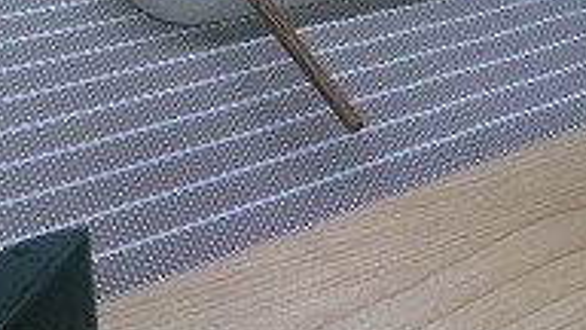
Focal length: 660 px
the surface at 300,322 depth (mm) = 172
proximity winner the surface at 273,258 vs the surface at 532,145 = surface at 273,258
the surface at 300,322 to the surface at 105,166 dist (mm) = 73
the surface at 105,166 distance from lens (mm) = 194
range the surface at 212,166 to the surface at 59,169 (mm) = 44
